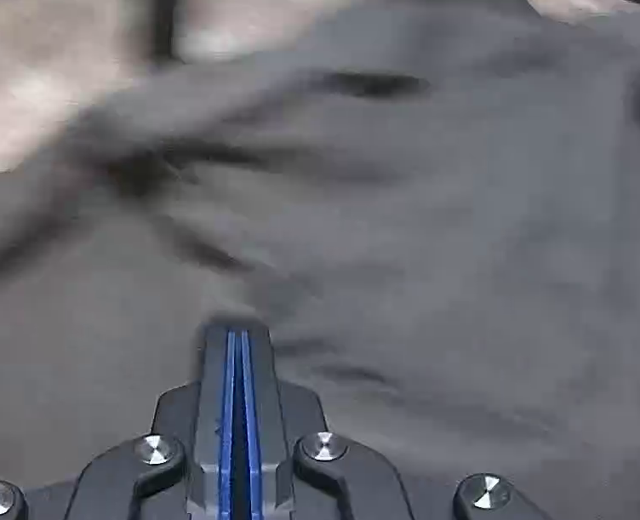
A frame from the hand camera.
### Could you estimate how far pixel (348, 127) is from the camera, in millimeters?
Estimated at 138 mm.

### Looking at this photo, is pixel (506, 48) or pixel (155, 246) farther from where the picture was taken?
Pixel (506, 48), I'd say.

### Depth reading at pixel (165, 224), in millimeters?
It's roughly 128 mm from the lens.

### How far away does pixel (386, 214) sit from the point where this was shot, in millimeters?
I'd say 132 mm.

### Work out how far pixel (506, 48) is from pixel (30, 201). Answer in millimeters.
Looks like 152 mm.

